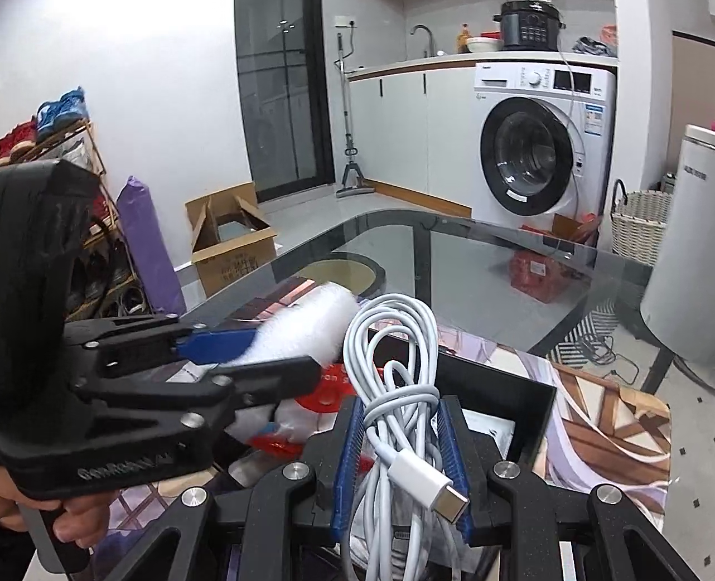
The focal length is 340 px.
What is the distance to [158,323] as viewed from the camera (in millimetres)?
173

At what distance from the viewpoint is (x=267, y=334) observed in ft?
0.562

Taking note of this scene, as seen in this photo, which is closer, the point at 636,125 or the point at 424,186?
the point at 636,125

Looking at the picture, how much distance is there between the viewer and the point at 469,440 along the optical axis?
8.6 centimetres

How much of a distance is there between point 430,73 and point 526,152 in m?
0.702

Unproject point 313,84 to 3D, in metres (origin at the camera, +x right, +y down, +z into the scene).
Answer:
(-0.344, -1.441, 2.071)

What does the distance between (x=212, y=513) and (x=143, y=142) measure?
1.585 m

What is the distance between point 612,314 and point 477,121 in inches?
50.87

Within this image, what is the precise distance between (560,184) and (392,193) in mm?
1317

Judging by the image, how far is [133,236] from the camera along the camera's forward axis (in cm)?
105.7

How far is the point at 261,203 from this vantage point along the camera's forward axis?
2.260 metres

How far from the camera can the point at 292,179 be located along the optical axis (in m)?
2.321

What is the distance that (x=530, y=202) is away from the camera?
1169 mm

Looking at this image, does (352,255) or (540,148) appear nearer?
(352,255)

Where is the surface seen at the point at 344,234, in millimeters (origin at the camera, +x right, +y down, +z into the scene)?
(-24, -98, 595)

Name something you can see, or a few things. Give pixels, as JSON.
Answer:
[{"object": "coiled white charging cable", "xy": [400, 378]}]

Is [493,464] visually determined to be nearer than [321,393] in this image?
Yes

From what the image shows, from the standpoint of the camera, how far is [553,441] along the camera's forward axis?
0.189m
